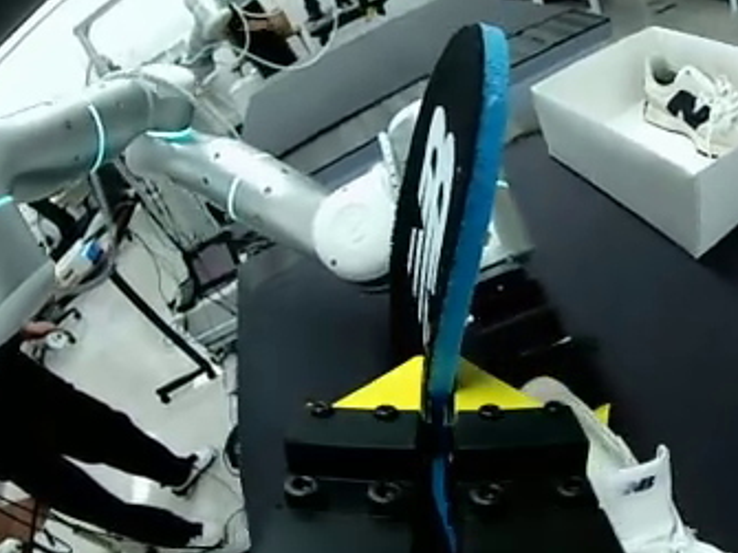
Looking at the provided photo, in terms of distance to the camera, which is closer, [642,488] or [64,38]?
[642,488]

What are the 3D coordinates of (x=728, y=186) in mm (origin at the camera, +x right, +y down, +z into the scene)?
(414, -88, 412)

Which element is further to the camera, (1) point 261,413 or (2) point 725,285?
(1) point 261,413

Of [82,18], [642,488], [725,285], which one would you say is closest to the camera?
[642,488]

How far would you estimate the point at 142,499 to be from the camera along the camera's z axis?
174.3 cm

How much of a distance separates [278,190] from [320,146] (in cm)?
82.1

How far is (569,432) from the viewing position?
81 millimetres

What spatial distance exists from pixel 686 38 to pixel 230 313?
1.951 m

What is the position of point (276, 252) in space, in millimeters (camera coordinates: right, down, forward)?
(-205, -49, 1012)

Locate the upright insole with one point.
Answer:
[432,199]

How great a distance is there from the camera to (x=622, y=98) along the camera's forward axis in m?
0.711

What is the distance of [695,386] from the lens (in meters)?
0.390

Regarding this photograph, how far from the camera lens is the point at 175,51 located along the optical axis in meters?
1.459

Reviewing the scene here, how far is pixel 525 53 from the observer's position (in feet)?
3.795

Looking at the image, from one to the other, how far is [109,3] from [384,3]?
237.7 centimetres

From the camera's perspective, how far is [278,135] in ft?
5.266

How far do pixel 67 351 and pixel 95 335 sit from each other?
0.423 m

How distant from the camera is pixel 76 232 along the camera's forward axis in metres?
3.787
